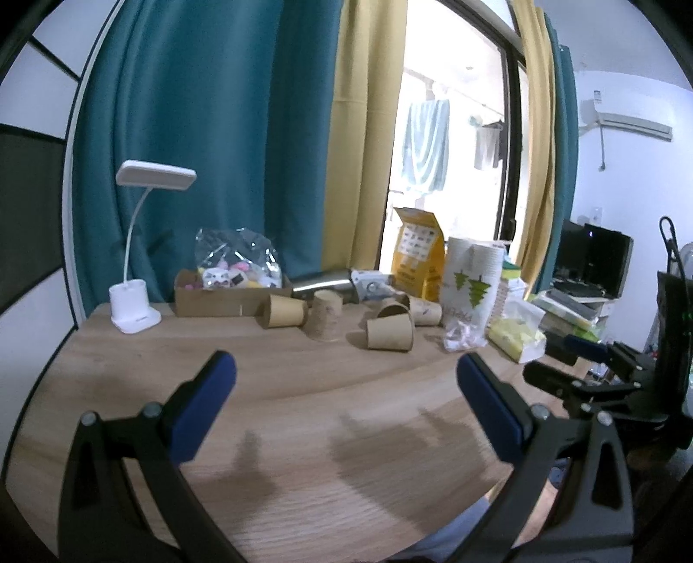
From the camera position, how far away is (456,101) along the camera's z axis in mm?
1603

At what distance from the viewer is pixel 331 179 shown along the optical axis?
580 millimetres

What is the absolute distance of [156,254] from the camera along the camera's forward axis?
1.691 feet

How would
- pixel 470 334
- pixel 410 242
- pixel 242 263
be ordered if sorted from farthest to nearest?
pixel 410 242
pixel 242 263
pixel 470 334

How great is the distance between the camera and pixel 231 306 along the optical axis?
52.8cm

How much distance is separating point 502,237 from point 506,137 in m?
0.567

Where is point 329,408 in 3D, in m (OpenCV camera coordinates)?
(-0.020, 0.171, 0.331)

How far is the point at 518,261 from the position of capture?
1.169m

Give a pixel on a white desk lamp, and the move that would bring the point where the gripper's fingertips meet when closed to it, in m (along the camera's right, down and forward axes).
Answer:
(134, 303), offset (-0.424, 0.011, 0.283)

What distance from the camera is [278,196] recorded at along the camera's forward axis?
0.600 meters

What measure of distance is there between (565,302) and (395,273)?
507 millimetres

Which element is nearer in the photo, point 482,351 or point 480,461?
point 480,461

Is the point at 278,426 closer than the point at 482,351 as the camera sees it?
Yes

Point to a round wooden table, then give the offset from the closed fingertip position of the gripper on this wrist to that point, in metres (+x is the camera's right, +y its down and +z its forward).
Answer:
(303, 416), offset (-0.052, 0.139, 0.177)

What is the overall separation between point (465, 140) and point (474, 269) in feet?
5.824

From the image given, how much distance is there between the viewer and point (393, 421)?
1.037 feet

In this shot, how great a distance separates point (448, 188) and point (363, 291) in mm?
1428

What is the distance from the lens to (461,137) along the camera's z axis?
5.593 ft

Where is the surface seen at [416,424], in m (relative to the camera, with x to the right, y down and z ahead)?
(0.096, 0.192, 0.311)
